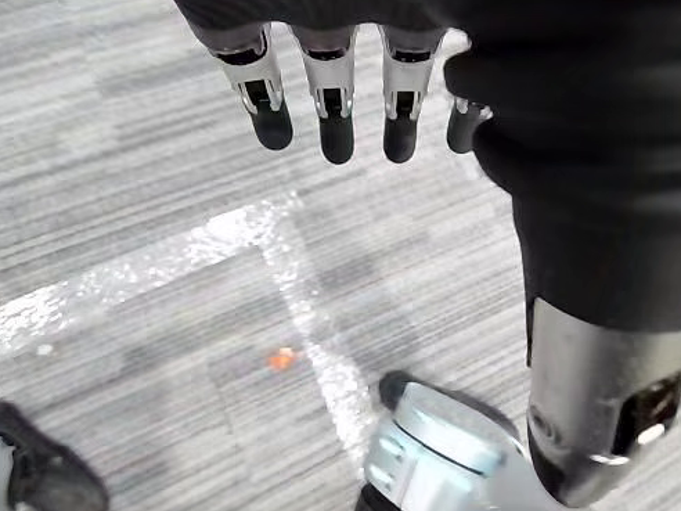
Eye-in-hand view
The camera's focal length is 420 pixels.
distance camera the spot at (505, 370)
0.589 m.
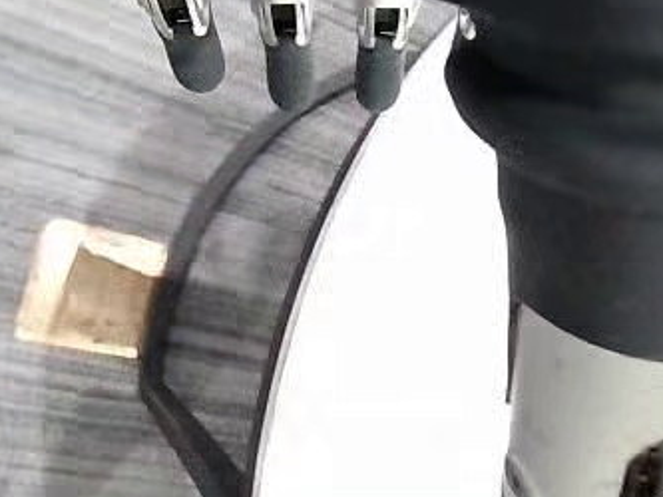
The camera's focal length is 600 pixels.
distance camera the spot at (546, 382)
0.074 m.
